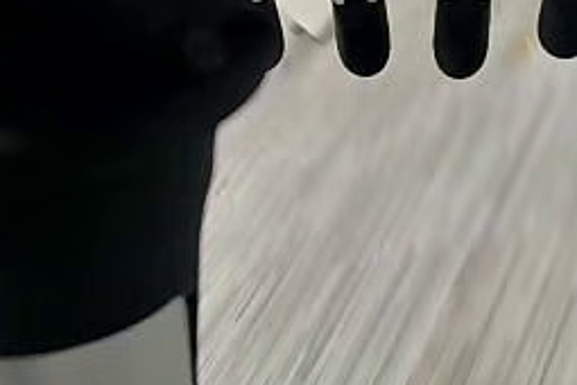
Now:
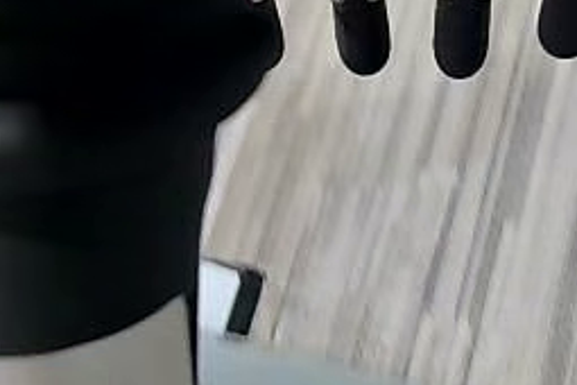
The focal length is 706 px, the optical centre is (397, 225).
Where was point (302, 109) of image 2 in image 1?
[451, 383]
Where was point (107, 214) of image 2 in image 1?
on the gripper
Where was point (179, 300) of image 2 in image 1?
on the gripper
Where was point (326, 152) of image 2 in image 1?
out of view
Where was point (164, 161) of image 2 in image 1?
on the gripper
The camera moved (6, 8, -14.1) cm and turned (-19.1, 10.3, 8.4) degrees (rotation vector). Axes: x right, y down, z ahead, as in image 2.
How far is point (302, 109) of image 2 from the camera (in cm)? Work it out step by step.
Same point in image 1: (451, 383)
Lens distortion: small
With the camera's turn undone = (451, 383) rotated by (19.1, -10.3, -8.4) degrees = (328, 145)
Shift in y = 145 - 109 = 36 px
Pixels from centre = 145 - 225 = -80 px
Depth = (focal length * move down - pixels from centre * move ahead) / shift = (706 * 8 - (-80) * (-14.1)) / 36 = (5648 - 1128) / 36 = 4520 / 36 = 125.6 cm
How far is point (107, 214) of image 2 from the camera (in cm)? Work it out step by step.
Same point in image 1: it moves with the camera, so can't triangulate
Depth ≈ 6.0 cm
